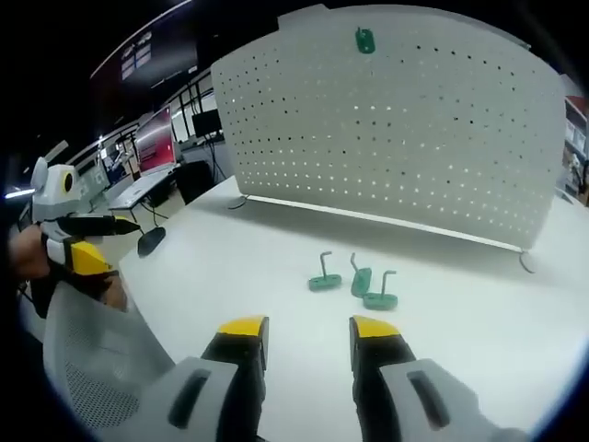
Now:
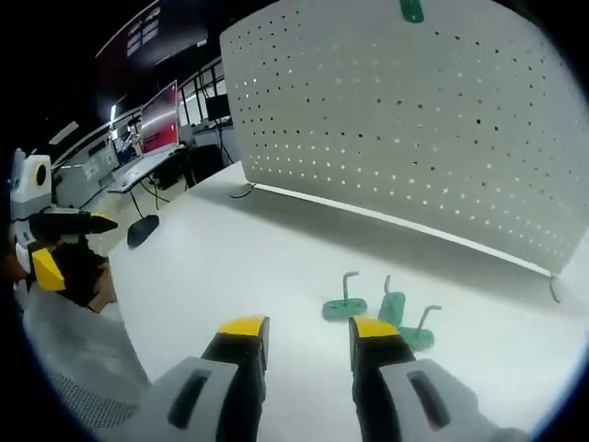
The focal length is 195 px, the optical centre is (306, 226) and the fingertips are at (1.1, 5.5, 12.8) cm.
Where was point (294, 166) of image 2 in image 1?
[280, 179]
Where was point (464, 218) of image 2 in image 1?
[434, 211]
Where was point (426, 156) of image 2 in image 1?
[396, 163]
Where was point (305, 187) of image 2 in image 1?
[291, 196]
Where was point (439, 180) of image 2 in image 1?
[409, 182]
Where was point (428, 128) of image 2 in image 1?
[396, 141]
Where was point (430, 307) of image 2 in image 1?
[386, 271]
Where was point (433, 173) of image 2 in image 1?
[403, 177]
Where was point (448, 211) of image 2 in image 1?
[420, 206]
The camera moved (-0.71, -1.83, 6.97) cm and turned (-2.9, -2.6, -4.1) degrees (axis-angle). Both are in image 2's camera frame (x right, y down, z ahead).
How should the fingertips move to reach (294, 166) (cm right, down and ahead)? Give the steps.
In image 1: (280, 179)
Lens distortion: small
Corrected for the turn = (280, 179) rotated by (2.9, 2.6, 4.1) degrees = (292, 167)
Shift in x = 292 - 294 = -2 px, too small to triangulate
Depth by eye ≈ 33.2 cm
Right of the camera ≈ -2.2 cm
Down from the camera ≈ -10.6 cm
From the fingertips = (right, down, depth) - fingertips = (-2.2, -10.6, 33.2) - (1.1, 5.5, 12.8) = (-3.3, -16.1, 20.4) cm
Between the fingers? no
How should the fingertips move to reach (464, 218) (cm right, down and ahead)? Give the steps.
In image 1: (434, 211)
Lens distortion: too large to triangulate
Depth by eye ≈ 20.8 cm
Right of the camera ≈ 22.2 cm
Down from the camera ≈ -1.0 cm
From the fingertips = (right, down, depth) - fingertips = (22.2, -1.0, 20.8) - (1.1, 5.5, 12.8) = (21.1, -6.5, 8.0) cm
Between the fingers? no
